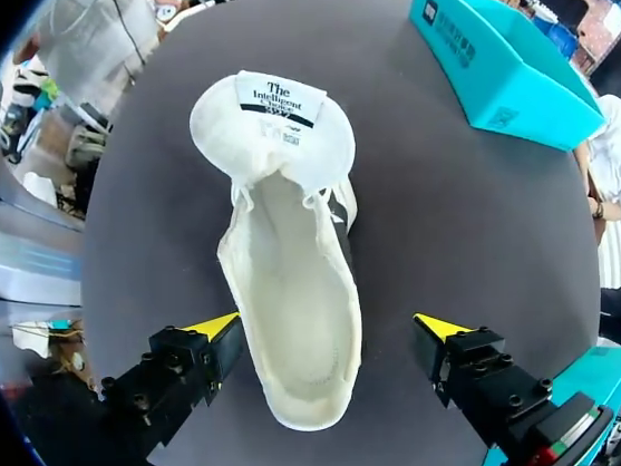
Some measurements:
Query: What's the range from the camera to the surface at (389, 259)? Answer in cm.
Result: ~22.7 cm
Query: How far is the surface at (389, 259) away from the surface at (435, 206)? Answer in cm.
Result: ~8.2 cm
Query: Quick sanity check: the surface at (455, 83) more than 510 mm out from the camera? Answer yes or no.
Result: no
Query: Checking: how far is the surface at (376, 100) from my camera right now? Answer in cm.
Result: ~27.4 cm
